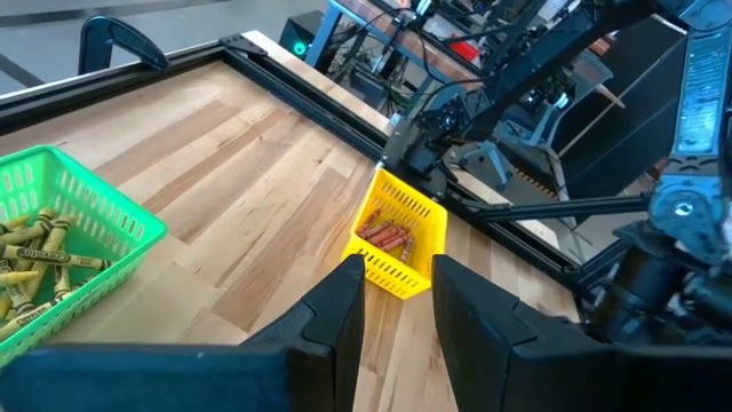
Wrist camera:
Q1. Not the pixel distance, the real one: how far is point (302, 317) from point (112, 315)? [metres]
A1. About 0.278 m apart.

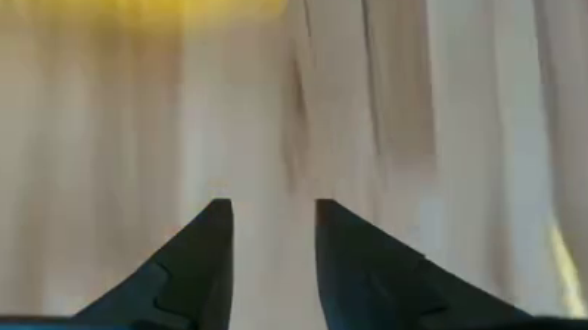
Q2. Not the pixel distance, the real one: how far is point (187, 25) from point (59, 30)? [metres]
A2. About 0.049 m apart.

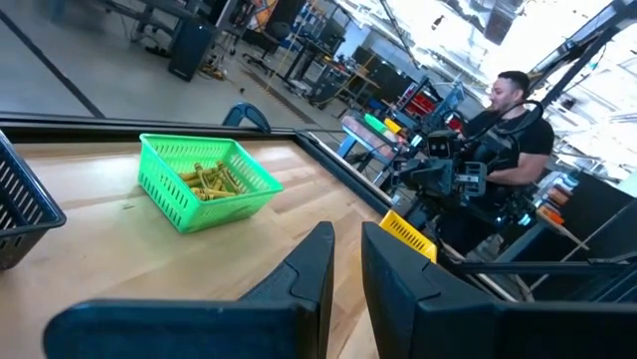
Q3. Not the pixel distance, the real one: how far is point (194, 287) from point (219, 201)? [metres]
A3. About 0.086 m apart.

